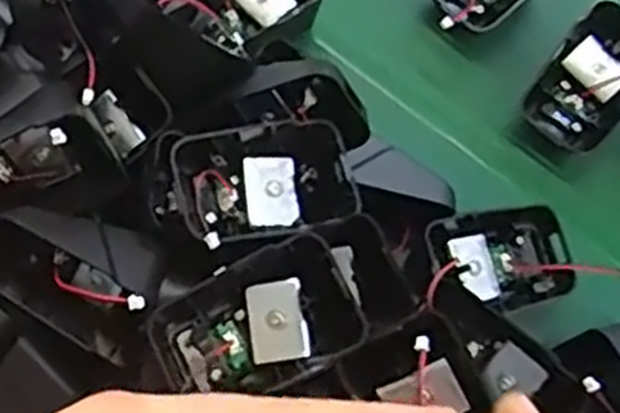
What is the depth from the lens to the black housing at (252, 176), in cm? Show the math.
Opposite edges: (173, 206), (350, 170)
True size across the view ≈ 7.0 cm
Apparent size = sqrt((350 - 173)^2 + (206 - 170)^2) = 181 px
Focal length ≈ 880 px
Distance from the camera = focal length * true size / apparent size = 880 * 7.0 / 181 = 34.0 cm
